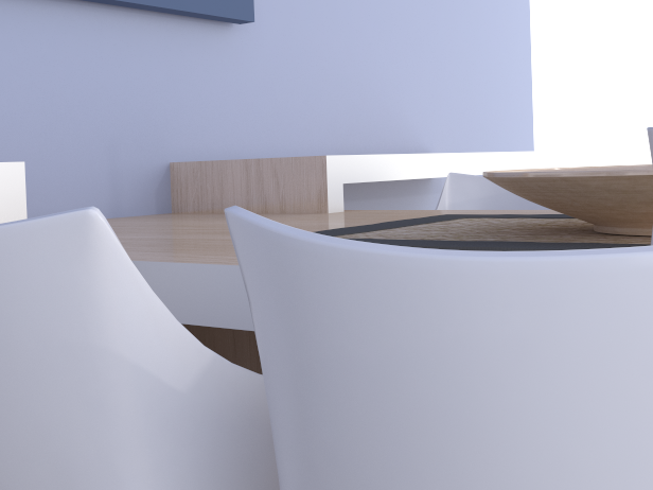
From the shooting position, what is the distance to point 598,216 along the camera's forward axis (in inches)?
44.5

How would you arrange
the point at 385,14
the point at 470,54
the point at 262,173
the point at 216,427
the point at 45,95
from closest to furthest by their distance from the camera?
the point at 216,427 → the point at 45,95 → the point at 262,173 → the point at 385,14 → the point at 470,54

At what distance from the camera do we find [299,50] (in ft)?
8.70

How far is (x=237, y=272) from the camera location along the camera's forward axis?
0.97 metres

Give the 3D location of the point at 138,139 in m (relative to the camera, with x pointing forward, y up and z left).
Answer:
(2.15, 0.24, 0.44)

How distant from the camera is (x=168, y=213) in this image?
2227 millimetres

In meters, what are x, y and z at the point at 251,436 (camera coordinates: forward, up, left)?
(0.89, -0.18, 0.07)

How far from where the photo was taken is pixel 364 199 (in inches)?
116

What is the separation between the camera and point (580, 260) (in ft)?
1.49

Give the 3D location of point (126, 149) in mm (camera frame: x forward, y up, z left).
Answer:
(2124, 219, 457)

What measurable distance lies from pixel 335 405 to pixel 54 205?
59.3 inches

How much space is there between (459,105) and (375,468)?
9.80 feet

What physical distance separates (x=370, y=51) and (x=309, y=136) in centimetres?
44

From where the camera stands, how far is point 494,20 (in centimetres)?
368

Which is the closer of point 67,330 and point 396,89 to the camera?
point 67,330

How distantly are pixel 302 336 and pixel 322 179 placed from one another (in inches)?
55.2

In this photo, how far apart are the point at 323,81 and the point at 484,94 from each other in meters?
1.07

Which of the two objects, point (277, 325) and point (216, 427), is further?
point (216, 427)

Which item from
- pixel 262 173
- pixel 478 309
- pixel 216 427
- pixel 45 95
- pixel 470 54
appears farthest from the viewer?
pixel 470 54

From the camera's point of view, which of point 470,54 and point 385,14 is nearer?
point 385,14

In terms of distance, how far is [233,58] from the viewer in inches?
95.3

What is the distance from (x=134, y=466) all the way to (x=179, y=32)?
1631 millimetres

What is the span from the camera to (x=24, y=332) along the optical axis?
2.54ft
